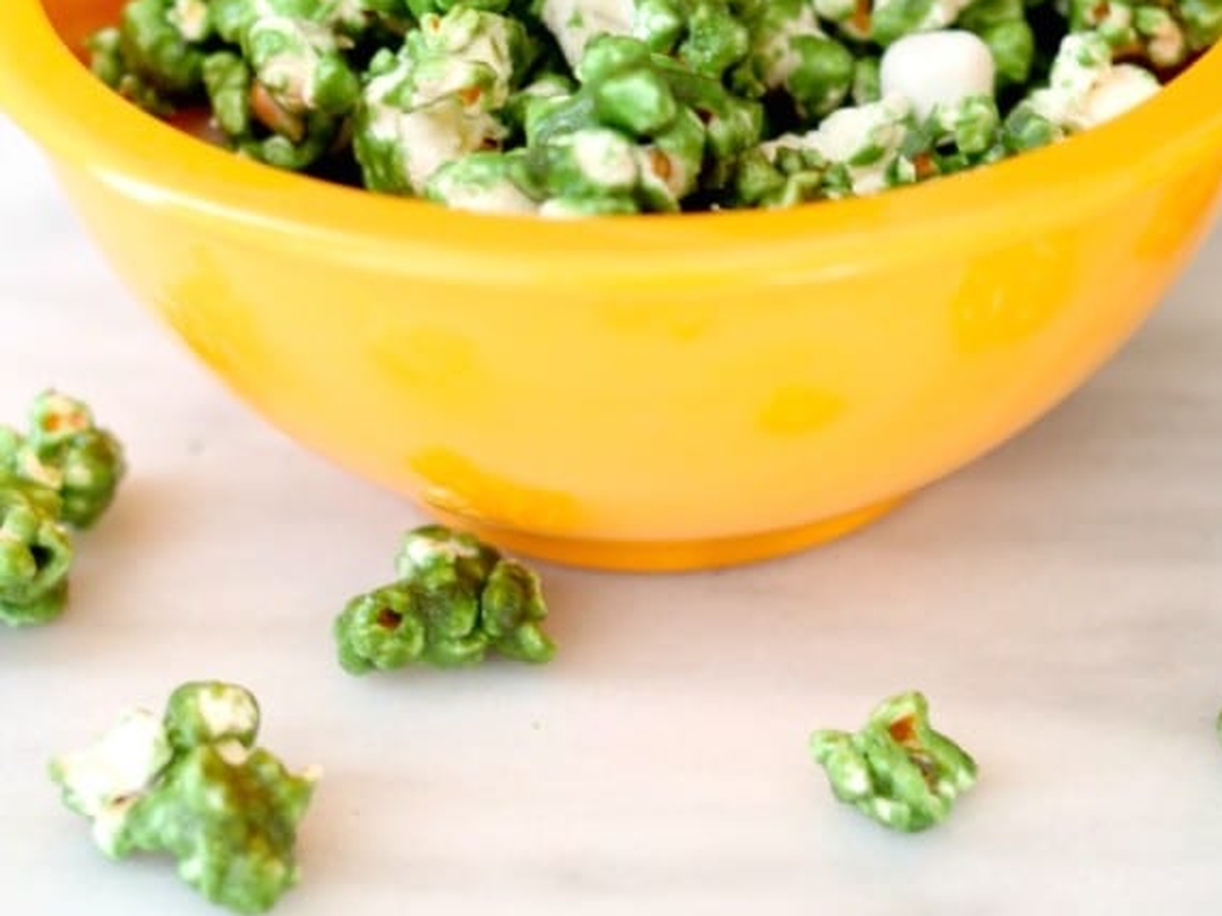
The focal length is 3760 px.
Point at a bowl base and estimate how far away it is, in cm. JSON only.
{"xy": [670, 548], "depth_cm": 48.5}
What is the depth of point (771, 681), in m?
0.469
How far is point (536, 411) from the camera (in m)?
0.445
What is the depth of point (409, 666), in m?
0.472
